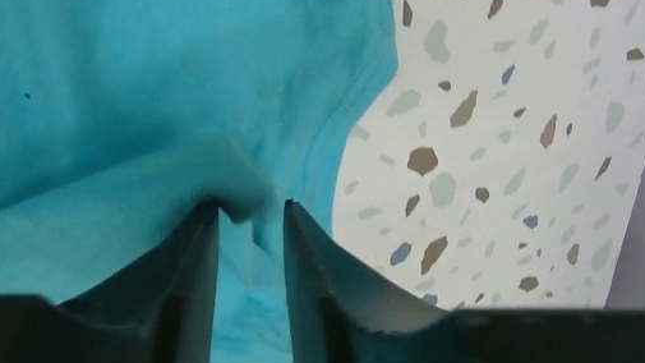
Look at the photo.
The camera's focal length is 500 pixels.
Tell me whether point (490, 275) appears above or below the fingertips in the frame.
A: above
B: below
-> B
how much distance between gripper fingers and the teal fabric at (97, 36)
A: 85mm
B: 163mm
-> A
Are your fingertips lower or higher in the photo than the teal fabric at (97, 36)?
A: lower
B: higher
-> A
